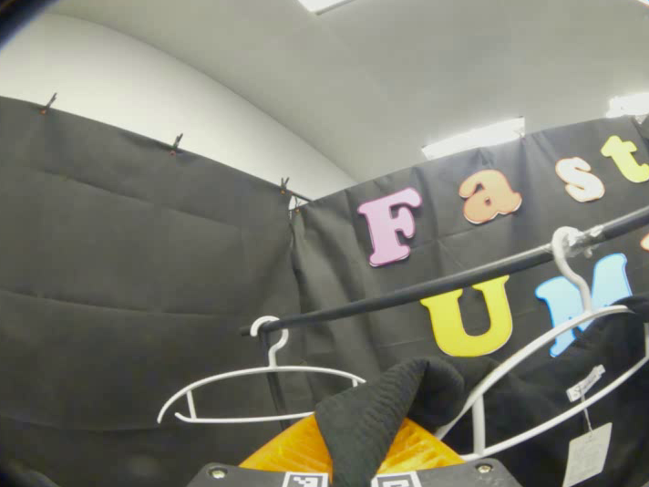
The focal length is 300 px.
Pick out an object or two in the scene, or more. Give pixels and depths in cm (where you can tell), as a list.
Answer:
- empty white hanger (264, 369)
- paper tag (585, 455)
- black rail (497, 270): 25.7 cm
- black knit garment (370, 415)

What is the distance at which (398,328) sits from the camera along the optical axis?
3.318 ft

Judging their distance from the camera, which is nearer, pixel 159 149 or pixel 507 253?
pixel 507 253

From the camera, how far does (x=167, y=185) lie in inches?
41.07

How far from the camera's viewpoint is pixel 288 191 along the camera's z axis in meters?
1.668

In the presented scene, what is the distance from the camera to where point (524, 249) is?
83.7 cm

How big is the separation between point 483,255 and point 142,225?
121.6 centimetres

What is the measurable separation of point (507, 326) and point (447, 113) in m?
2.309

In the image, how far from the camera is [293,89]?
6.838ft

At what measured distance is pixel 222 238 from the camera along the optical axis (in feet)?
3.755

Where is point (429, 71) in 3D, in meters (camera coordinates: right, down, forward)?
(0.803, -1.581, 1.847)

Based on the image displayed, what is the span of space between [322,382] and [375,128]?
2.422 metres

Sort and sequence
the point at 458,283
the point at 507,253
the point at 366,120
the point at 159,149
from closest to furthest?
1. the point at 458,283
2. the point at 507,253
3. the point at 159,149
4. the point at 366,120

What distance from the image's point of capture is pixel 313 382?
1.077 meters

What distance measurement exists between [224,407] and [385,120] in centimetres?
265.0

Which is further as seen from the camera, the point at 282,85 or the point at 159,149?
the point at 282,85

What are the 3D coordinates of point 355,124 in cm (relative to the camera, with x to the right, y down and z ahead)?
(27.0, -124.9, 247.7)

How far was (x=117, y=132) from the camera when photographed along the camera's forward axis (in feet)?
3.059
